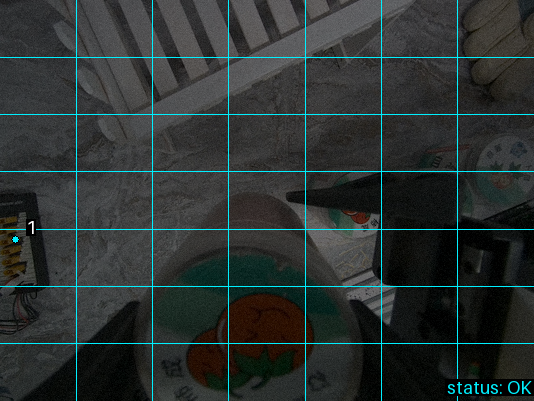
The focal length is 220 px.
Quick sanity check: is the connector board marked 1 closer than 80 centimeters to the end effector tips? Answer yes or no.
Yes
